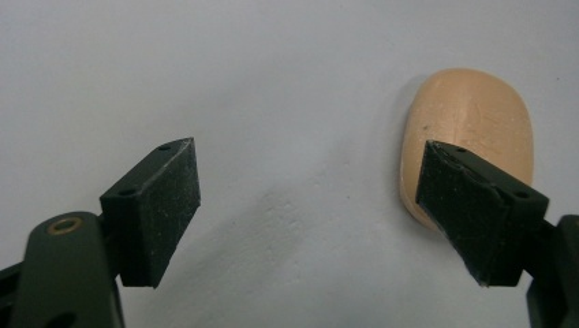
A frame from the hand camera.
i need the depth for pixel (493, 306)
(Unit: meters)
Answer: 0.127 m.
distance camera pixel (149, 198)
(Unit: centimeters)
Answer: 7.2 cm.
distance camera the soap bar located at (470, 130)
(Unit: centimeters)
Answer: 13.3 cm.
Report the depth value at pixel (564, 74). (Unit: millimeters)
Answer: 191 mm.
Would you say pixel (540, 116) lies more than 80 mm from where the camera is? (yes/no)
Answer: Yes.
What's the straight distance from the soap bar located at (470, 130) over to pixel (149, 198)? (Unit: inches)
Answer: 5.2 in.
